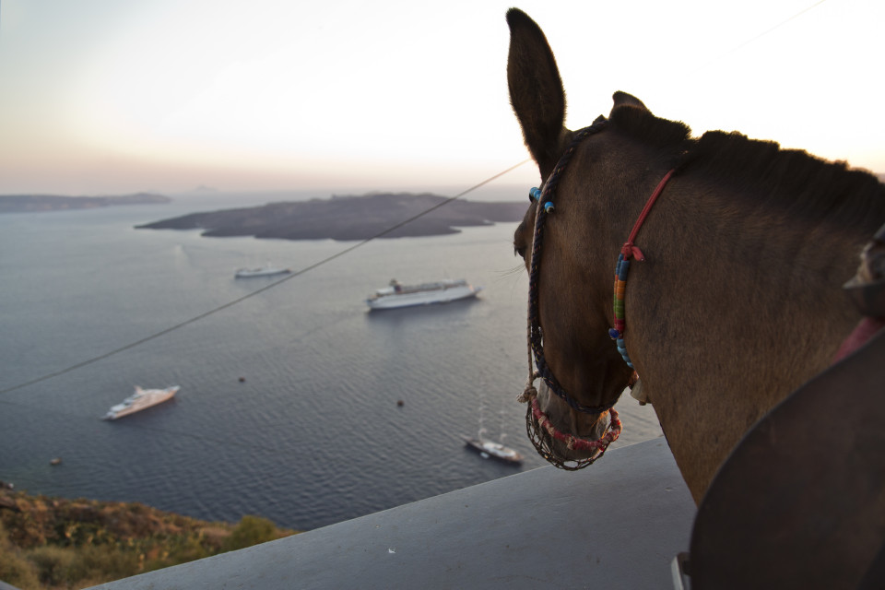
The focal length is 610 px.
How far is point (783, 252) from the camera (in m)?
0.611
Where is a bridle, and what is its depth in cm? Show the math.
Position in the image: (536, 337)
Edge pixels: (561, 467), (600, 116)
Size in the image = sqrt((600 - 561)^2 + (467 - 116)^2) = 353 px
Physical size: about 55.5 cm
Depth = focal length * physical size / size in the image = 610 * 55.5 / 353 = 95.9 cm
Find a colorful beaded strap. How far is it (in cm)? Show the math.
Position in the image: (625, 267)
Edge pixels: (618, 350), (671, 170)
Size in the image = sqrt((671 - 618)^2 + (350 - 170)^2) = 188 px
Physical size: about 22.8 cm
Depth = focal length * physical size / size in the image = 610 * 22.8 / 188 = 74.0 cm
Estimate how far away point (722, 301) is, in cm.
64.5
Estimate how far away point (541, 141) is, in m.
0.867
